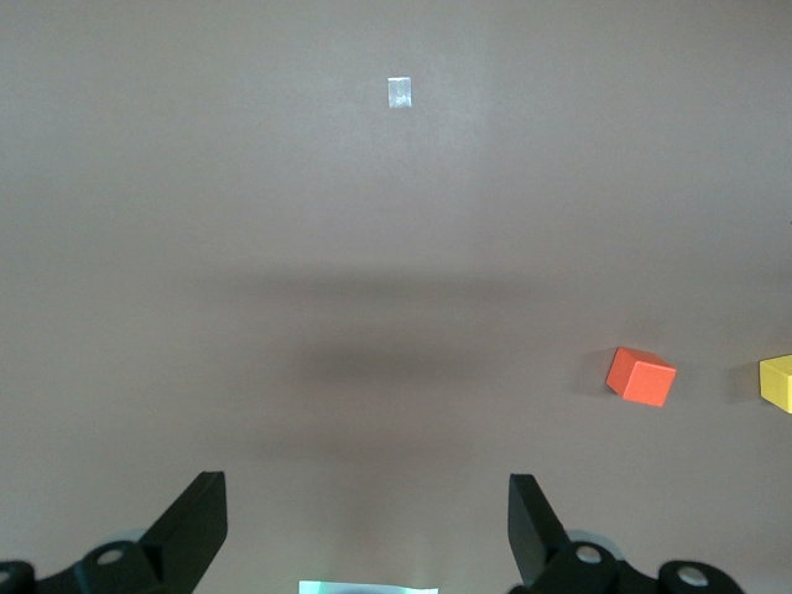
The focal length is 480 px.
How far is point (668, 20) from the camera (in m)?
0.493
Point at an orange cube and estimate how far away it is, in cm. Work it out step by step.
Location: (642, 378)
Endpoints: (632, 401), (648, 352)
Size in pixels = √((648 - 632)² + (401 - 352)²) = 52 px
True size ≈ 6.1 cm
Distance from the camera = focal length · true size / size in pixels = 480 · 6.1 / 52 = 56.3 cm
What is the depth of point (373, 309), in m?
0.570
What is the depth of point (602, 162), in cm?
52.9
